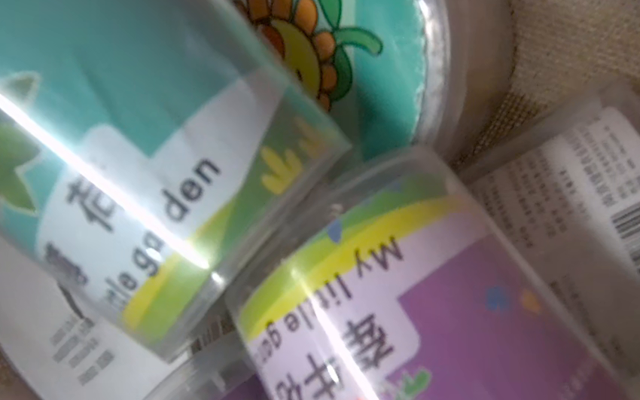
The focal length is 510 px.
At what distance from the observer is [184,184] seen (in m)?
0.083

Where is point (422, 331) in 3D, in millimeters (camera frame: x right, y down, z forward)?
(16, 19, 76)

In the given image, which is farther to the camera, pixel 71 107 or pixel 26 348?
pixel 26 348

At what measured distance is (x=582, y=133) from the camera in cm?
12.8

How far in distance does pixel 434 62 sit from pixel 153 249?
0.241 ft

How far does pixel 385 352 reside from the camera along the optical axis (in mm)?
76

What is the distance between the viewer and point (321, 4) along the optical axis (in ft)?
0.423

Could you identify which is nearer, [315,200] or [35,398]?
[315,200]

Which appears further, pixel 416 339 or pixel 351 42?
pixel 351 42

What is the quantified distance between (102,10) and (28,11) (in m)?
0.010

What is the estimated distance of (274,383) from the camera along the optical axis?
8.6cm

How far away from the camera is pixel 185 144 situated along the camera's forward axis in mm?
84

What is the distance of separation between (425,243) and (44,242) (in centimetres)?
6.4

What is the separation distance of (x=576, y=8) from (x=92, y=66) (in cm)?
13.2

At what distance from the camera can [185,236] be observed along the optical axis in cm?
8.3

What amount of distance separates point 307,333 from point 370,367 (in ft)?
0.039

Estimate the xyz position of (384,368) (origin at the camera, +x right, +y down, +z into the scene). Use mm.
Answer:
(10, 25, 76)

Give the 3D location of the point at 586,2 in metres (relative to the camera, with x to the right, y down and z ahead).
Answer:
(0.076, -0.051, 0.148)

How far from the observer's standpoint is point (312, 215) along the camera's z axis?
8.7cm

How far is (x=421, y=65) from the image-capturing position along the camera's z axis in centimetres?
11.9

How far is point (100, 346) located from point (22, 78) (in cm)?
7.9

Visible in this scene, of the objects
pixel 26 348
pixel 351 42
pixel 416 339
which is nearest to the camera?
pixel 416 339

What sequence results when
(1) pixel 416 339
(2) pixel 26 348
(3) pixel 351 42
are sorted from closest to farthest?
(1) pixel 416 339
(3) pixel 351 42
(2) pixel 26 348
